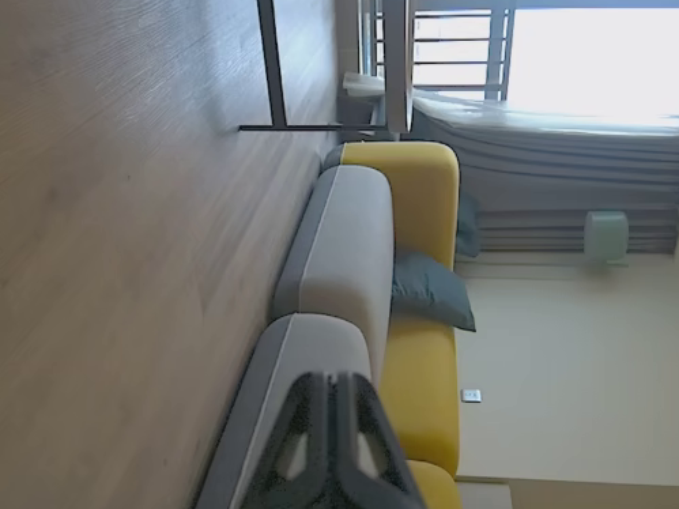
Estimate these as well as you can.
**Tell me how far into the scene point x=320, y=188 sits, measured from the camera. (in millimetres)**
2725 millimetres from the camera.

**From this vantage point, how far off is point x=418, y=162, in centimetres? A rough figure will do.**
Point x=418, y=162 sits about 299 centimetres away.

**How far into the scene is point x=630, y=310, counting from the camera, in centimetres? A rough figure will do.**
I'd estimate 347 centimetres.

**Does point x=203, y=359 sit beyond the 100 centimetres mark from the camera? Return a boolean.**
true

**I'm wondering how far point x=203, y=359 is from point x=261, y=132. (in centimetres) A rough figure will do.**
It comes to 78 centimetres.

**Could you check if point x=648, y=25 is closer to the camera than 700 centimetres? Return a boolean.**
true

